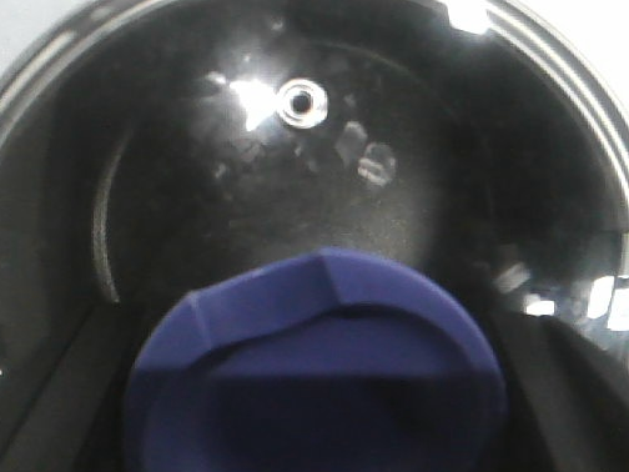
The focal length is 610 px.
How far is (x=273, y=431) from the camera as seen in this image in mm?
91

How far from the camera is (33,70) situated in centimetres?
13.0

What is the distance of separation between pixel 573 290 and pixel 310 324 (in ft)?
0.354

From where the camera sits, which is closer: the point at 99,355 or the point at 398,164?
the point at 99,355

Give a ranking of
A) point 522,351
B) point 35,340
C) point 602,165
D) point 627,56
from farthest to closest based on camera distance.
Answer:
point 627,56, point 35,340, point 602,165, point 522,351

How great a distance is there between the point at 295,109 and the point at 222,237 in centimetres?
5.5

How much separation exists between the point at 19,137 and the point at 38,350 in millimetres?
64

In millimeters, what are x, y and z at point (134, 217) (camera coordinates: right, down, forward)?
(-66, -7, 225)

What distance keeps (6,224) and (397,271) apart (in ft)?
0.372

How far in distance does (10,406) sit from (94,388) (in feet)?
0.034

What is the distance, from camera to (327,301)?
0.282 ft

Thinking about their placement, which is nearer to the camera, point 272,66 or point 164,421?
point 164,421

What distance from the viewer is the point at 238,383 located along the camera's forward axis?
0.294 ft

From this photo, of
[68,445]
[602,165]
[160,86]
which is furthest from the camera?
[160,86]

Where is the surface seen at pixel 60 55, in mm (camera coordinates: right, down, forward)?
(-54, -39, 130)

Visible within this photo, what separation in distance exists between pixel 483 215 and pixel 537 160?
53 millimetres

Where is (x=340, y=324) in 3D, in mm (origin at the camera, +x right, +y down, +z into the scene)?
(4, 13, 89)

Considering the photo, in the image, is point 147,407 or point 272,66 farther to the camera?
point 272,66

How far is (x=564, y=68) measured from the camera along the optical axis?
0.434 feet

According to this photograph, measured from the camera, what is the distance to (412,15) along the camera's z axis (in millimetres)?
135

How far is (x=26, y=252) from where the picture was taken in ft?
0.554

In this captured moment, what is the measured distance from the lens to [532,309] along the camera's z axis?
19.6cm

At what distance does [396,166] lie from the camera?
224 millimetres
